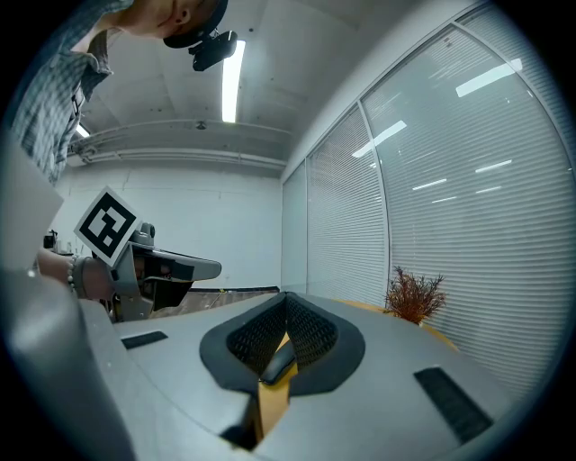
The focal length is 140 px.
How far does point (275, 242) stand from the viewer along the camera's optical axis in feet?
8.89

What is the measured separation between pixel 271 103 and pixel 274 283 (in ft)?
11.24

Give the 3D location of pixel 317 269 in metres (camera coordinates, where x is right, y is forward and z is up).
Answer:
(0.326, 1.457, -0.461)

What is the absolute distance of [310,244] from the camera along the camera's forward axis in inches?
63.68

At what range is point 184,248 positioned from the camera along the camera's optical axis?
91.37 inches

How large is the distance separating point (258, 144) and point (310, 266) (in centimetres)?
266.6

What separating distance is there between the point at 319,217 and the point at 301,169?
2.994 ft

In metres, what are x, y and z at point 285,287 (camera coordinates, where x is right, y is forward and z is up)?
(-0.037, 2.318, -1.065)

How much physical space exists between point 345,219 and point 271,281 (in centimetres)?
207.7

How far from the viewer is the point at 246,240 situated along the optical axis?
2605 mm

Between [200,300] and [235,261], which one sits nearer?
[200,300]

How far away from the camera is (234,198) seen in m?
2.63

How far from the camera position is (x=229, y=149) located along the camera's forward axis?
2.50 m

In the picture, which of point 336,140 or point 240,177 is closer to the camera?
point 336,140

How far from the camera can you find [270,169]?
2.88 m

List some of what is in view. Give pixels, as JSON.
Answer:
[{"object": "telephone", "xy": [279, 362]}]

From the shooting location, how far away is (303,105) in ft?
6.26

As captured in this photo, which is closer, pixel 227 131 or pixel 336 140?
pixel 336 140
